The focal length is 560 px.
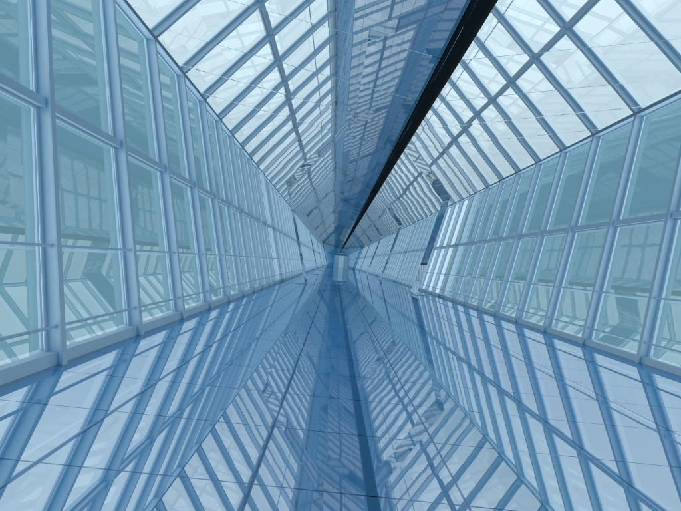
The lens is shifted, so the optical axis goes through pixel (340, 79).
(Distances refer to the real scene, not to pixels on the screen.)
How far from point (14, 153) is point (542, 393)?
37.0 metres

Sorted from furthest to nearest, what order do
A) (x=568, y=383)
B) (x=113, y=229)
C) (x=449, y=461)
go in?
1. (x=113, y=229)
2. (x=568, y=383)
3. (x=449, y=461)

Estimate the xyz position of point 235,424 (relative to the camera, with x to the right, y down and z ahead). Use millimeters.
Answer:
(-656, 2155, 3526)

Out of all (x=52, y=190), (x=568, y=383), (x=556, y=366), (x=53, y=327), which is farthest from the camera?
(x=556, y=366)

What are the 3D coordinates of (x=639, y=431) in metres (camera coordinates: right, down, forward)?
(2.28, 2.68, 4.30)

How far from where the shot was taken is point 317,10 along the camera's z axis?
22.2ft

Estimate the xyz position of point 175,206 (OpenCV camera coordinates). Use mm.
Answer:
(-6951, 5324, 23683)

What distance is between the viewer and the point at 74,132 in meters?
33.1

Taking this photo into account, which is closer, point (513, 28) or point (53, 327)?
point (53, 327)

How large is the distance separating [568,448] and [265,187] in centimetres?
2194

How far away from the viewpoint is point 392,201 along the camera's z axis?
2473 centimetres

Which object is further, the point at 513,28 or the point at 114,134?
the point at 114,134

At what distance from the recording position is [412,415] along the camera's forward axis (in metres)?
4.14

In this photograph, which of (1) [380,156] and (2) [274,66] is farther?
(1) [380,156]

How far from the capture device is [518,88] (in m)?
8.65

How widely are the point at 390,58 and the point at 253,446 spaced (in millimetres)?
5110

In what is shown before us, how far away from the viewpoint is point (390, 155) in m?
14.2

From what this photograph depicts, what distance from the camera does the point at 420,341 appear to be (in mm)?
8453

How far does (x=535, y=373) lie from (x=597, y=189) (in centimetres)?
2944

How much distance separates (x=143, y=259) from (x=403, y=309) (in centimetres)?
1322

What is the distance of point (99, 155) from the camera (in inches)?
1199

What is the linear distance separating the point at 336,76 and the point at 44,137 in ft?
15.1

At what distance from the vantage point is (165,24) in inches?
354
